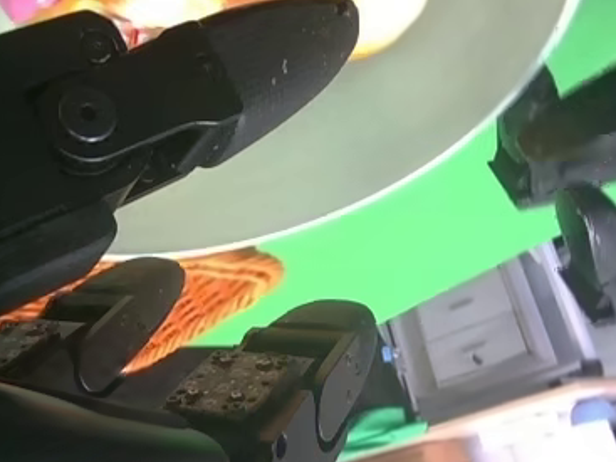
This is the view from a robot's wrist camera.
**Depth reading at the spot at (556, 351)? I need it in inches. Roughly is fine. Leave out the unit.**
79

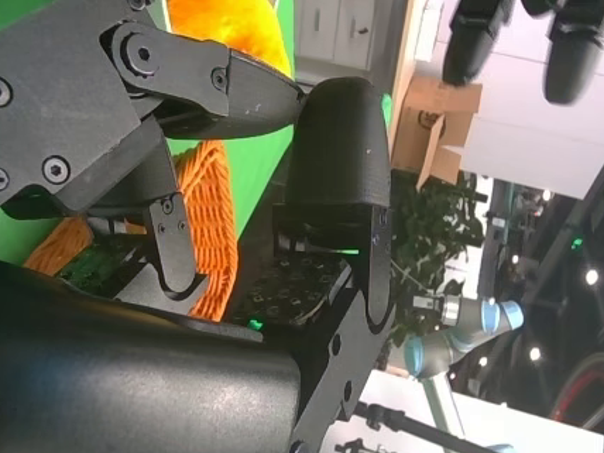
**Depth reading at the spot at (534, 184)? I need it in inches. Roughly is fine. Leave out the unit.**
109

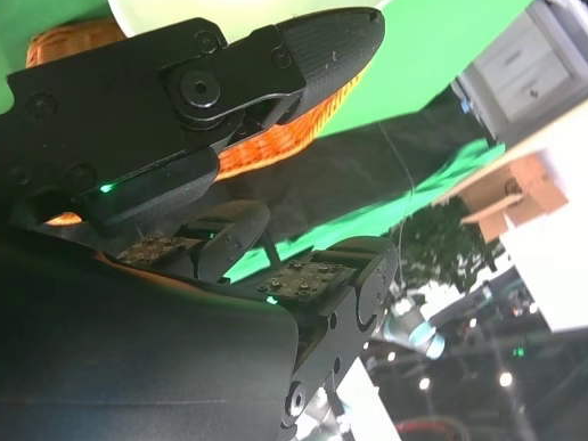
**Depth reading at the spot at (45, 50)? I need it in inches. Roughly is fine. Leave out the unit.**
12

